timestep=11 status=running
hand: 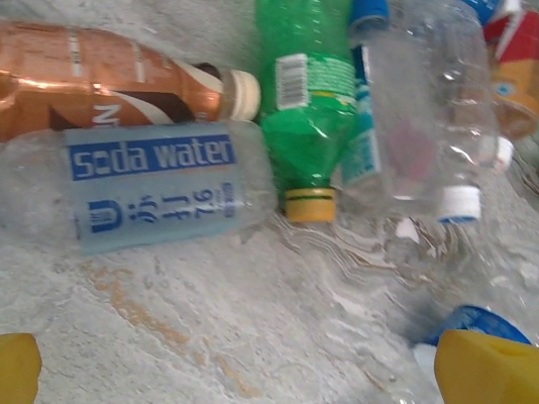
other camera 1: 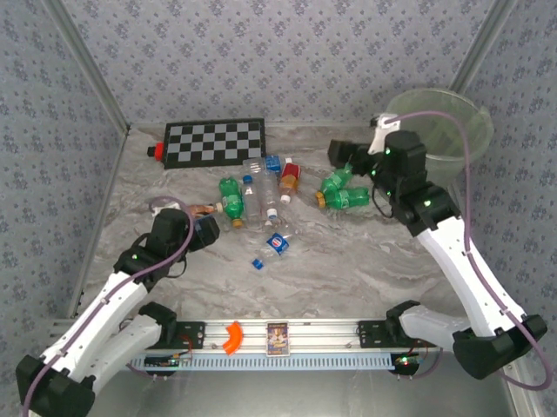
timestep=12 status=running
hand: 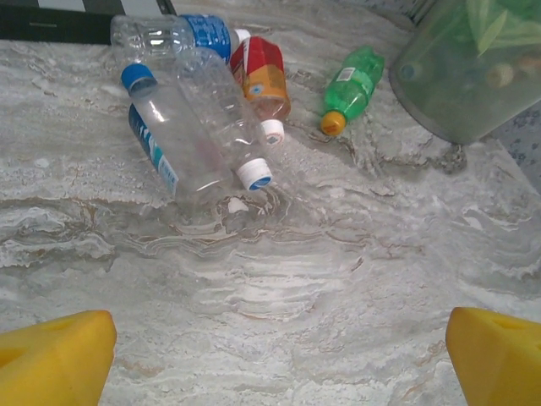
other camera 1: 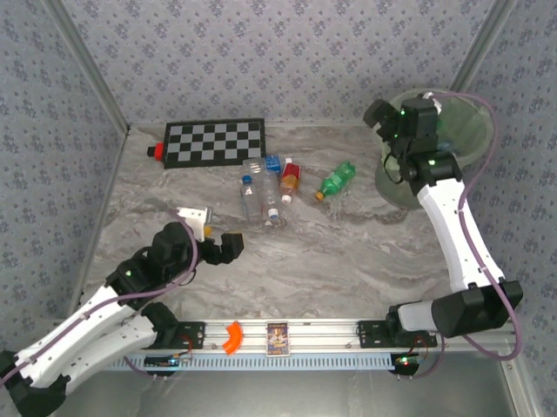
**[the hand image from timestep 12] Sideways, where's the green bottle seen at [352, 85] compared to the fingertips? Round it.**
Right: 10 cm

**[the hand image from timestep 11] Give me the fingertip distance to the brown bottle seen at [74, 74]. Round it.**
14 cm

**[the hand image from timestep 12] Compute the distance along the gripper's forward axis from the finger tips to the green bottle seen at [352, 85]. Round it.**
40 cm

